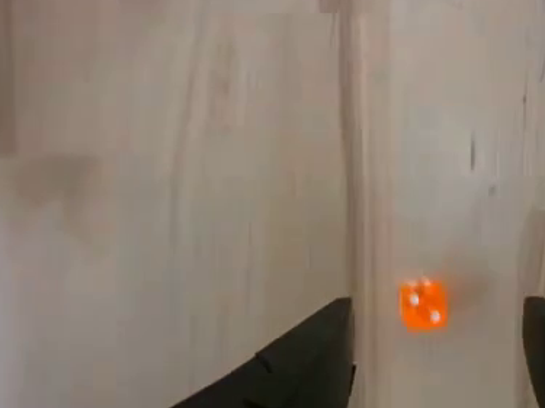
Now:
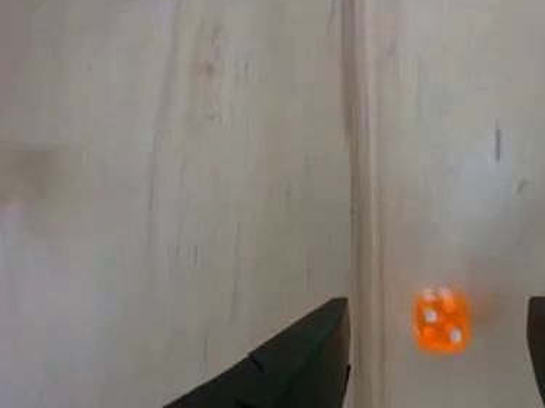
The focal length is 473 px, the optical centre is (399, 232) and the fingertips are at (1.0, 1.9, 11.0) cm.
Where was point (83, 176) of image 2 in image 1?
[112, 180]
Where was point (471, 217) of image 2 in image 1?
[449, 215]
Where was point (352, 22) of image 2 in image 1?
[349, 47]
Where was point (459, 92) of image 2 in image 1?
[440, 108]
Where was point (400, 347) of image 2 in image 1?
[389, 327]
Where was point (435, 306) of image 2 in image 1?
[417, 290]
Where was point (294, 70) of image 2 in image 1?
[299, 88]
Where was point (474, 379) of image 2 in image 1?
[452, 354]
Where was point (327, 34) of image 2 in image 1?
[328, 56]
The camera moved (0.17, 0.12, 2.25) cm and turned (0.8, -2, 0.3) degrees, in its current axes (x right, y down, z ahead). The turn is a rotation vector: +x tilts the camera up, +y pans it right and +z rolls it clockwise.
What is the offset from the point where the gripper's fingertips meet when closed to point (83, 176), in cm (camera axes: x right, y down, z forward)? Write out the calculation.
Match in image 1: (112, 180)
Lens distortion: small
Corrected for the turn = (112, 180) rotated by (-0.8, 2, -0.3) degrees = (134, 189)
Parallax in x = 134 - 83 = 51 px
Pixels from centre = 134 - 399 = -265 px
Depth = (focal length * move right - pixels from centre * move ahead) / parallax = (473 * 0.17 - (-265) * 2.25) / 51 = (80.41 - (-596.25)) / 51 = 676.66 / 51 = 13.3 cm
Right of the camera = (x - centre x) * depth / focal length = (83 - 399) * 13.3 / 473 = -8.9 cm
Down from the camera = (y - centre y) * depth / focal length = (176 - 232) * 13.3 / 473 = -1.6 cm
From the fingertips = (right, down, depth) - fingertips = (-8.9, -1.6, 13.3) - (1.0, 1.9, 11.0) = (-9.9, -3.5, 2.3) cm
Would closing now pinch that exact spot? no
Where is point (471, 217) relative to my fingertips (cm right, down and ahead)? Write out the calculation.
Match in image 1: (449, 215)
Lens distortion: small
Corrected for the turn = (449, 215) rotated by (-0.8, 2, -0.3) degrees = (466, 221)
Parallax in x = 466 - 471 = -5 px, too small to triangulate
Depth by eye: about 13.3 cm
Right of the camera = (x - centre x) * depth / focal length = (471 - 399) * 13.3 / 473 = 2.0 cm
Down from the camera = (y - centre y) * depth / focal length = (217 - 232) * 13.3 / 473 = -0.4 cm
From the fingertips = (right, down, depth) - fingertips = (2.0, -0.4, 13.3) - (1.0, 1.9, 11.0) = (1.0, -2.3, 2.3) cm
Would closing now pinch that exact spot? no
